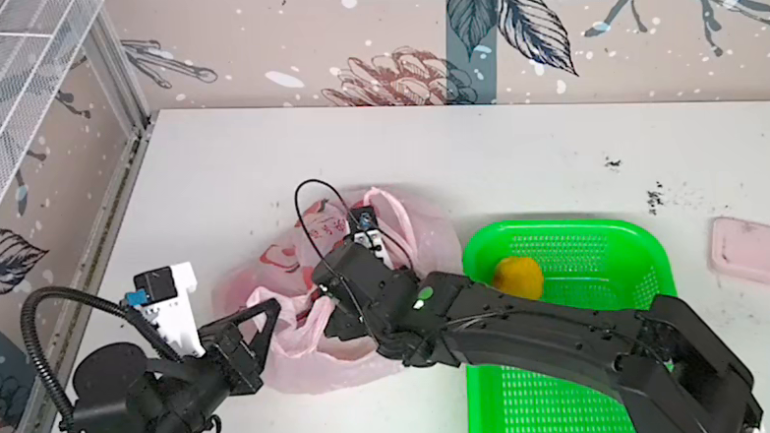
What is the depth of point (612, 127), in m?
1.227
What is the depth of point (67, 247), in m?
1.095
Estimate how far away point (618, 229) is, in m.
0.967
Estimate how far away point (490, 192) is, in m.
1.151
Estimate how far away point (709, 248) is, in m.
1.042
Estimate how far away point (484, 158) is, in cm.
120.7
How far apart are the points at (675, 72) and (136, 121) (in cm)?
95.2
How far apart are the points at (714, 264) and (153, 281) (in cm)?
75.2
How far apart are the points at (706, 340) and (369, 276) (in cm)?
31.5
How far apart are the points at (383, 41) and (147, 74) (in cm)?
41.8
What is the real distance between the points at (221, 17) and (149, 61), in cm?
17.3
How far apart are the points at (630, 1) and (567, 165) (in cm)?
28.3
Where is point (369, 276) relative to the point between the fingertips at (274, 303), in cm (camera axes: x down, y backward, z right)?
-3.7, 5.6, 10.6
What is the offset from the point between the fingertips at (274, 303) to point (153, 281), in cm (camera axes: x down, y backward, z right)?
-3.7, 9.4, -9.1
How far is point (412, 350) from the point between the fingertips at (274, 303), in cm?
18.1
